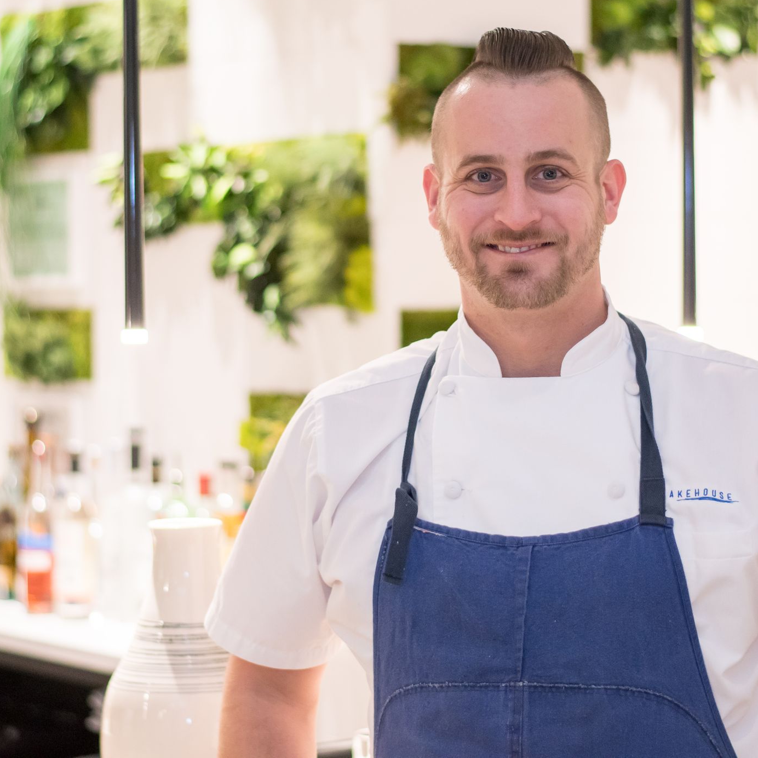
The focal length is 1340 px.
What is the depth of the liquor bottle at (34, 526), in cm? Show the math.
Edge pixels: (34, 440), (34, 613)
Real size ≈ 38.7 cm
Size in pixels = 613 - 440 = 173 px
Depth = focal length * real size / size in pixels = 1340 * 38.7 / 173 = 299.8 cm
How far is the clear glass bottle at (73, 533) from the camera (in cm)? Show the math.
Edge pixels: (75, 451), (73, 616)
Real size ≈ 35.6 cm
Size in pixels = sqrt((75 - 73)^2 + (616 - 451)^2) = 165 px
Depth = focal length * real size / size in pixels = 1340 * 35.6 / 165 = 289.1 cm
